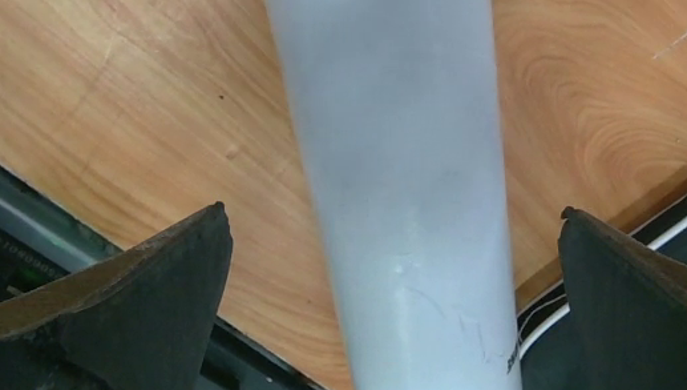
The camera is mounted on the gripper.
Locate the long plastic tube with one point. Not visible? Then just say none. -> (x=383, y=163)
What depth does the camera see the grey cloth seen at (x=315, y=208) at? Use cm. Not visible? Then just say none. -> none
